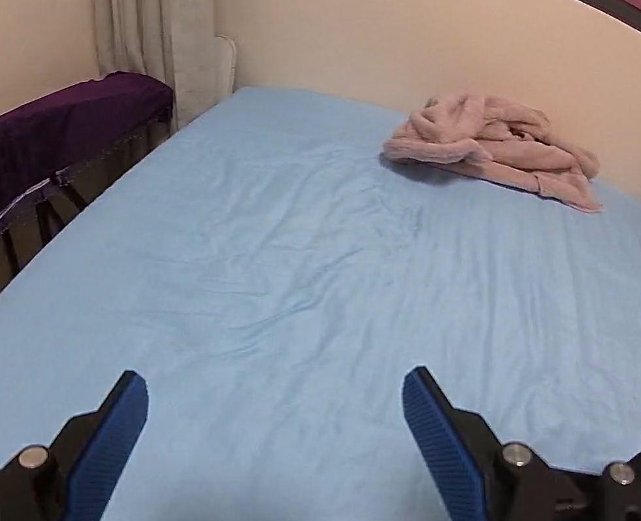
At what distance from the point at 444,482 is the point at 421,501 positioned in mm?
373

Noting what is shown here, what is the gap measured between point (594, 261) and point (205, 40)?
1137 mm

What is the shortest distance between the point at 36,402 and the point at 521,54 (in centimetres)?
126.2

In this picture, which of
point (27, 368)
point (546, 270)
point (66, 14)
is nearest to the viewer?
point (27, 368)

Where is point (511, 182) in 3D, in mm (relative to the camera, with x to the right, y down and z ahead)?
(442, -180, 838)

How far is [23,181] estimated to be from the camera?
2.202 feet

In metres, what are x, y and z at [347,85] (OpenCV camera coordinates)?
(0.089, -0.516, 1.110)

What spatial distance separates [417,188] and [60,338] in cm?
70.6

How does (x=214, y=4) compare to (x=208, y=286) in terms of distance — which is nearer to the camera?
(x=208, y=286)

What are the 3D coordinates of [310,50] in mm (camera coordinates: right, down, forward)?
(-17, -617, 1067)

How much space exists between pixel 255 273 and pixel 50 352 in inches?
12.92

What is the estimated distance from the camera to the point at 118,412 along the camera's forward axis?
3.54 inches

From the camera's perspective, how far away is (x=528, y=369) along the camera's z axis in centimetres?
51.1

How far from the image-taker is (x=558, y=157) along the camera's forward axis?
85.9 centimetres

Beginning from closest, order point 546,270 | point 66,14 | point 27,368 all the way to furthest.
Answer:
point 27,368, point 546,270, point 66,14

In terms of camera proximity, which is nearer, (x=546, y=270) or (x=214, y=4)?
(x=546, y=270)

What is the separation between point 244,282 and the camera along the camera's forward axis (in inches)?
22.99

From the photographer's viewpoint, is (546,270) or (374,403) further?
(546,270)

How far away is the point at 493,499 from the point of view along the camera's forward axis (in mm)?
68

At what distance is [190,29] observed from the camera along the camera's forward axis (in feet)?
3.11

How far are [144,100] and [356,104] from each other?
599mm

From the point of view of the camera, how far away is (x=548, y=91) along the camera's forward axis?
90.2 cm

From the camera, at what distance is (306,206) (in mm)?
726
